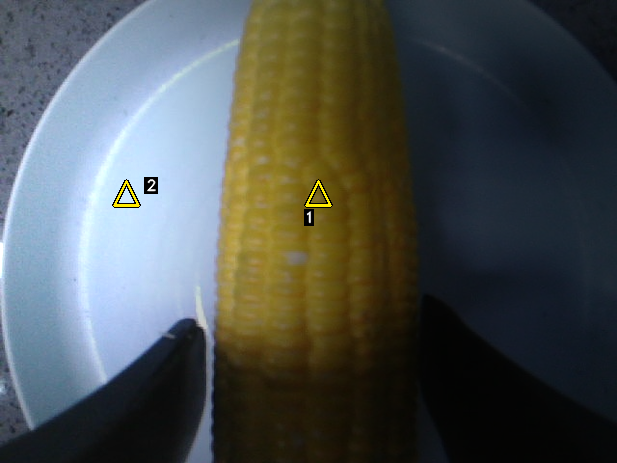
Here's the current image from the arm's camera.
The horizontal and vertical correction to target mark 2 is 62 mm to the left and 24 mm up.
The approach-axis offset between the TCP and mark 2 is 52 mm.
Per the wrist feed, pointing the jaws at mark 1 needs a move up.
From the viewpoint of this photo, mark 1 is 90 mm away.
